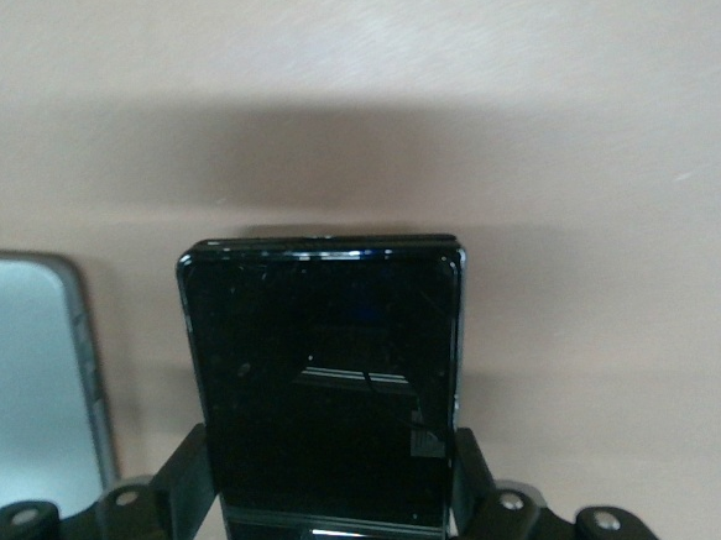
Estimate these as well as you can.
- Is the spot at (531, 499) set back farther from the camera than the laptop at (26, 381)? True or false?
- false
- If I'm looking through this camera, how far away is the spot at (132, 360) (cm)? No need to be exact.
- 17 cm
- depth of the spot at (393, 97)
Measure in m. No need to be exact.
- 0.14 m
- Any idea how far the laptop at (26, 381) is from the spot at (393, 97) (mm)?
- 153 mm
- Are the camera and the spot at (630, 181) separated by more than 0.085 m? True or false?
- true
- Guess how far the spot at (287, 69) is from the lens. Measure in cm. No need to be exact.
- 14 cm
